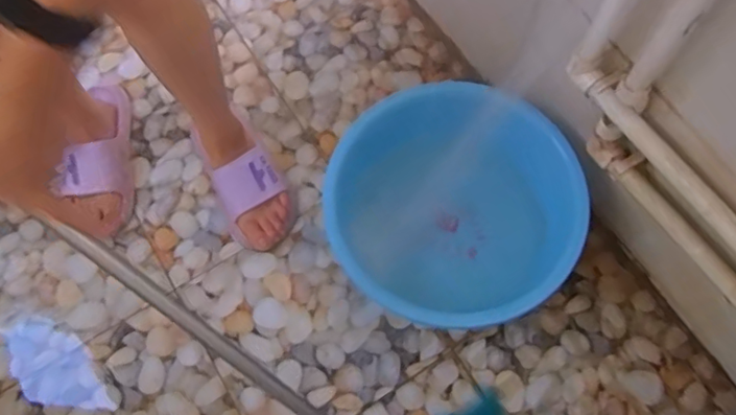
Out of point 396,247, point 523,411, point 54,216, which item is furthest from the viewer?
point 396,247

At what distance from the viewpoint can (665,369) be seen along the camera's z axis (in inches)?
33.78

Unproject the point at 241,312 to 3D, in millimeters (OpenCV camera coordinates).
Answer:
(-190, 157, 899)

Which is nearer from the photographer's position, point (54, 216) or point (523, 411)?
point (54, 216)

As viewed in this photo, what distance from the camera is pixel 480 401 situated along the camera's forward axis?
84.8 cm

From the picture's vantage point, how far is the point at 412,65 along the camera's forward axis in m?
1.060

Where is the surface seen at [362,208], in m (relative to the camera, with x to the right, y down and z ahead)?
(-0.008, 0.002, 0.929)

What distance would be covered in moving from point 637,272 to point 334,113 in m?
0.553

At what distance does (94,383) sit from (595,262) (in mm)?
771

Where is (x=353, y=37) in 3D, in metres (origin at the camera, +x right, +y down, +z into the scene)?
(-0.027, -0.310, 1.085)

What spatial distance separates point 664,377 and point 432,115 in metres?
0.507

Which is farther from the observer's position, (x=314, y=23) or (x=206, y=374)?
(x=314, y=23)

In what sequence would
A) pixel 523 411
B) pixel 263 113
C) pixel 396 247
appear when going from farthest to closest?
1. pixel 263 113
2. pixel 396 247
3. pixel 523 411

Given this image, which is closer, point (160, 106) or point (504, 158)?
point (504, 158)

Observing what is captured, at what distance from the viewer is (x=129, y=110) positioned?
1.029 m

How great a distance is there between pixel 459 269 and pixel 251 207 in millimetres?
334

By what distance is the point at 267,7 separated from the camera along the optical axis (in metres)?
1.119

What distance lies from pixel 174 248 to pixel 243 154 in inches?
7.43

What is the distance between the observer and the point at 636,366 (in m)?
0.858

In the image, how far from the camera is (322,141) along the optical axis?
3.358 ft

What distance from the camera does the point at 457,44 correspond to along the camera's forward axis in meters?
1.046

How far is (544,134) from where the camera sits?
0.835 metres

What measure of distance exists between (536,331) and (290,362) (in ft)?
1.198
